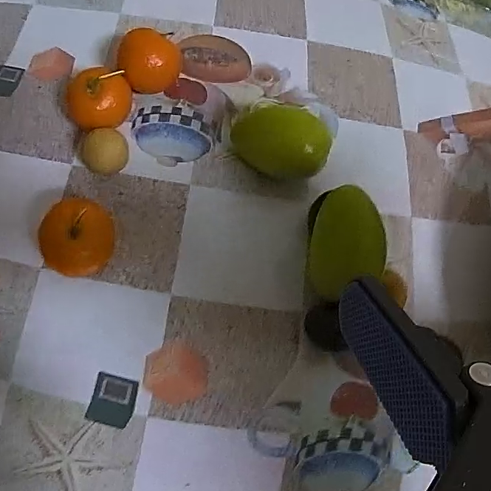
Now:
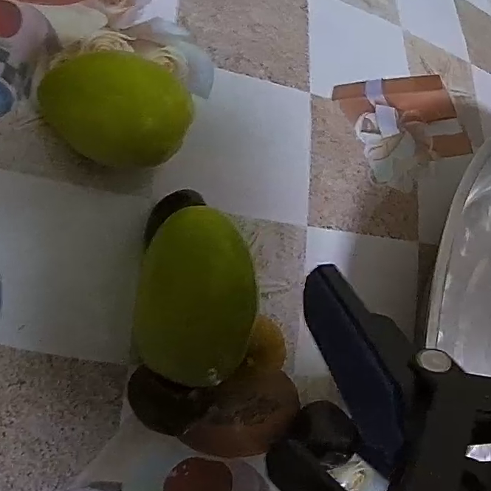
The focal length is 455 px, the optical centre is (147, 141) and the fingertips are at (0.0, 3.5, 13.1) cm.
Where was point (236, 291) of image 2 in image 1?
[378, 244]
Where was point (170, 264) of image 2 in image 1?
[333, 223]
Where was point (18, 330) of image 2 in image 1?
[225, 291]
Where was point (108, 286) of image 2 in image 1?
[285, 260]
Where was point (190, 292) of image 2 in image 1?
[347, 244]
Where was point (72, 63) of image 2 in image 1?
[247, 118]
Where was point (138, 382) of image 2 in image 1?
[310, 320]
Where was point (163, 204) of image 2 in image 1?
[317, 202]
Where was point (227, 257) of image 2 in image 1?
[370, 221]
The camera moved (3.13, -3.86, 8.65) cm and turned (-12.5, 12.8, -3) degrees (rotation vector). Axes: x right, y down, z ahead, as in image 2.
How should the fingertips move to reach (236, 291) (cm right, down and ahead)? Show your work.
In image 1: (378, 244)
Lens distortion: noticeable, but triangulation still works here
With the camera's turn undone = (378, 244) rotated by (12.5, -12.8, 3) degrees = (255, 147)
Parallax in y = 147 - 291 = -144 px
Pixels from centre = 147 - 141 = 6 px
Depth = (focal length * move down - pixels from centre * move ahead) / parallax = (455 * (-3.86) - 6 * 8.65) / (-144) = (-1756.3 - 51.9) / (-144) = -1808.2 / (-144) = 12.6 cm
Right of the camera ≈ 2.6 cm
Down from the camera ≈ 4.4 cm
From the fingertips = (right, down, depth) - fingertips = (2.6, 4.4, 12.6) - (0.0, 3.5, 13.1) = (2.6, 0.9, -0.5) cm
If I closed now, would that point be between the fingertips? maybe
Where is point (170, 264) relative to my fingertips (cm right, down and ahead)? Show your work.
In image 1: (333, 223)
Lens distortion: noticeable, but triangulation still works here
With the camera's turn undone = (333, 223) rotated by (12.5, -12.8, 3) degrees = (219, 127)
Parallax in y = 127 - 264 = -137 px
Pixels from centre = 127 - 141 = -14 px
Depth = (focal length * move down - pixels from centre * move ahead) / parallax = (455 * (-3.86) - (-14) * 8.65) / (-137) = (-1756.3 - (-121.1)) / (-137) = -1635.2 / (-137) = 11.9 cm
Right of the camera = (x - centre x) * depth / focal length = (170 - 147) * 11.9 / 455 = 0.6 cm
Down from the camera = (y - centre y) * depth / focal length = (264 - 141) * 11.9 / 455 = 3.2 cm
From the fingertips = (right, down, depth) - fingertips = (0.6, 3.2, 11.9) - (0.0, 3.5, 13.1) = (0.6, -0.3, -1.2) cm
If I closed now, would that point be between the fingertips? yes
